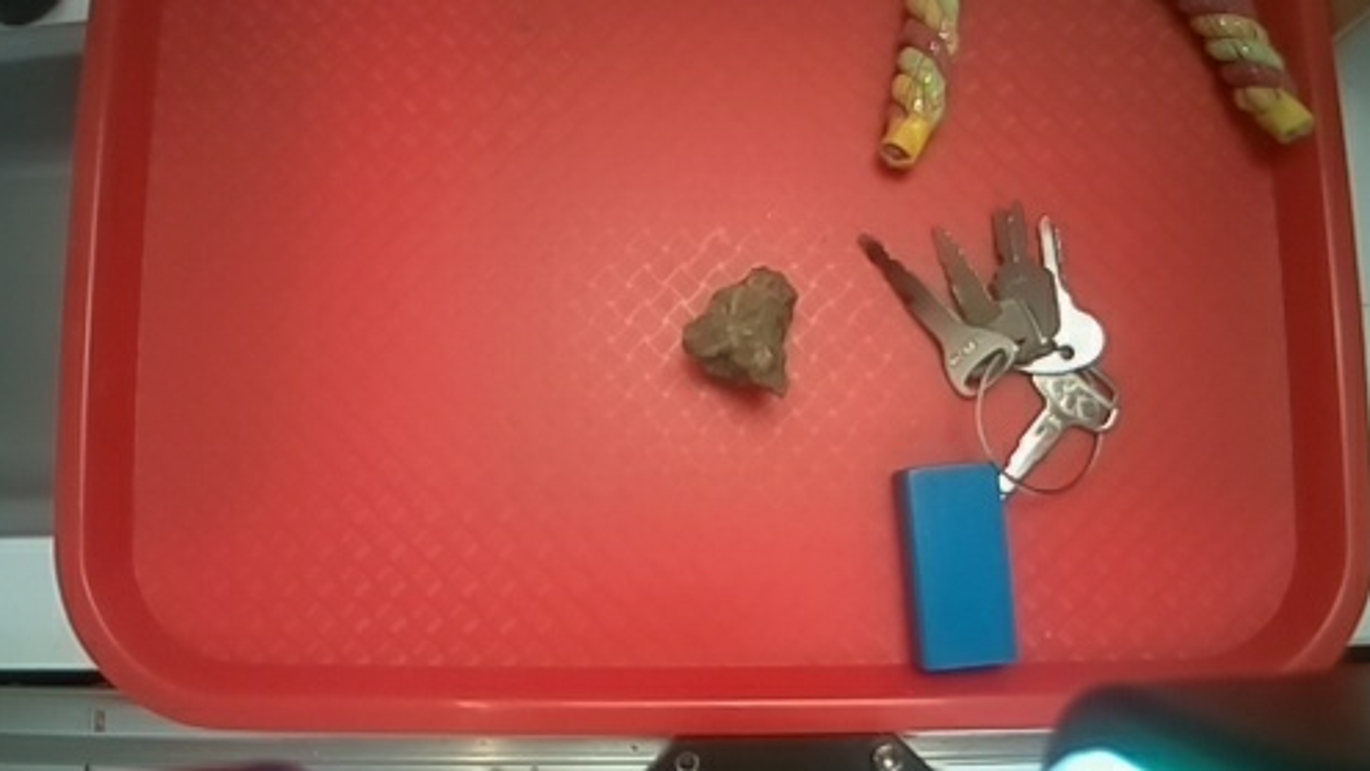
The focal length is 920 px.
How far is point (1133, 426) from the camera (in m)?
0.292
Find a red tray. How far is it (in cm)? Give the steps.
Pixel: (429, 653)
Edges: (70, 277), (1352, 277)
Span in pixels = 1352 - 70 = 1282 px
True span ≈ 41.2 cm
Depth = focal length × true span / span in pixels = 920 × 41.2 / 1282 = 29.6 cm
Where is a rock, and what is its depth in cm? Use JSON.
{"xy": [744, 330], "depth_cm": 25.9}
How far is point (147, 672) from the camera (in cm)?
26.9
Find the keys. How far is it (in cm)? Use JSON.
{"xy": [1004, 321], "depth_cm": 28.2}
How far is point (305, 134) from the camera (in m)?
0.291
